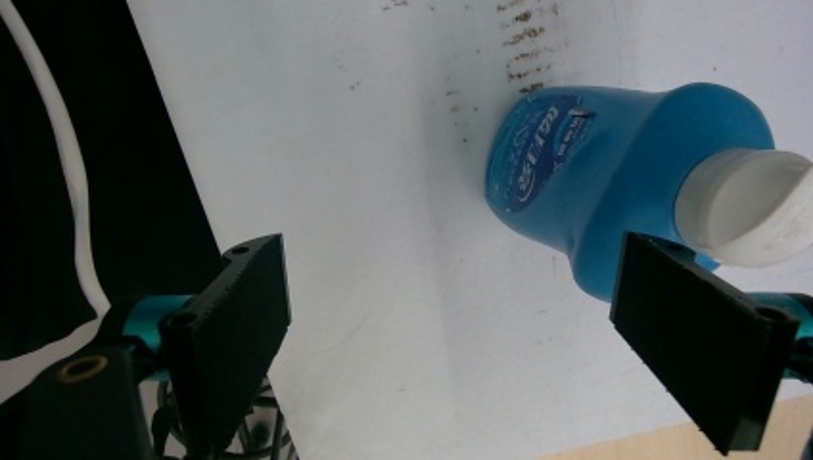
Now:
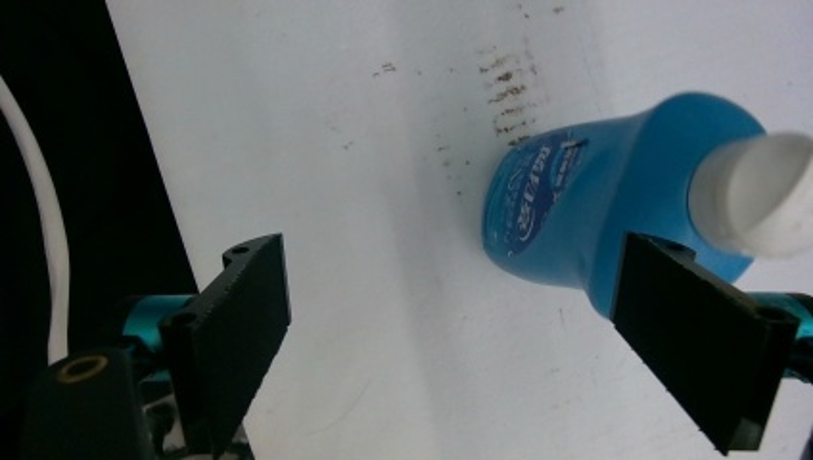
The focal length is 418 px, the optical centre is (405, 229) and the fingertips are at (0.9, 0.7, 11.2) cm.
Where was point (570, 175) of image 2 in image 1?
[572, 148]
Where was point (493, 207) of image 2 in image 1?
[497, 159]
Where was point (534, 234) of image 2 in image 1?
[531, 198]
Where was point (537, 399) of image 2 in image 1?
[523, 335]
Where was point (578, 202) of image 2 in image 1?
[575, 178]
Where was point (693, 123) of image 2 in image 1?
[699, 120]
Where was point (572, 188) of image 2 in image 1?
[572, 163]
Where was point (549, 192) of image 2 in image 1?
[551, 159]
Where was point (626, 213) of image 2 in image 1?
[618, 203]
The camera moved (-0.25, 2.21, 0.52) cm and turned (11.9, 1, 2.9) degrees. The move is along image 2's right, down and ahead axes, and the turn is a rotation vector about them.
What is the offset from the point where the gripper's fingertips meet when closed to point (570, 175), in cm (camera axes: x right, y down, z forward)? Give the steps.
Same point in image 1: (572, 148)
Lens distortion: small
Corrected for the turn = (572, 148) rotated by (-11.9, -1, -2.9) degrees = (558, 228)
Parallax in y = 228 - 175 = 53 px
Pixels from centre = 228 - 229 = -1 px
Depth = (focal length * move down - pixels from centre * move ahead) / parallax = (418 * 2.21 - (-1) * 0.52) / 53 = (923.78 - (-0.52)) / 53 = 924.3 / 53 = 17.4 cm
Right of the camera = (x - centre x) * depth / focal length = (570 - 405) * 17.4 / 418 = 6.9 cm
Down from the camera = (y - centre y) * depth / focal length = (175 - 229) * 17.4 / 418 = -2.2 cm
From the fingertips = (right, down, depth) - fingertips = (6.9, -2.2, 17.4) - (0.9, 0.7, 11.2) = (6.0, -2.9, 6.2) cm
If I closed now, would that point be between the fingertips? no
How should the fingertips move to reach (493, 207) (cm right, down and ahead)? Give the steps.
Same point in image 1: (497, 159)
Lens distortion: small
Corrected for the turn = (497, 159) rotated by (-11.9, -1, -2.9) degrees = (487, 242)
Parallax in y = 242 - 207 = 35 px
Pixels from centre = 242 - 229 = 13 px
Depth = (focal length * move down - pixels from centre * move ahead) / parallax = (418 * 2.21 - 13 * 0.52) / 35 = (923.78 - 6.76) / 35 = 917.02 / 35 = 26.2 cm
Right of the camera = (x - centre x) * depth / focal length = (493 - 405) * 26.2 / 418 = 5.5 cm
Down from the camera = (y - centre y) * depth / focal length = (207 - 229) * 26.2 / 418 = -1.4 cm
From the fingertips = (right, down, depth) - fingertips = (5.5, -1.4, 26.2) - (0.9, 0.7, 11.2) = (4.6, -2.1, 15.0) cm
If I closed now, would that point be between the fingertips? no
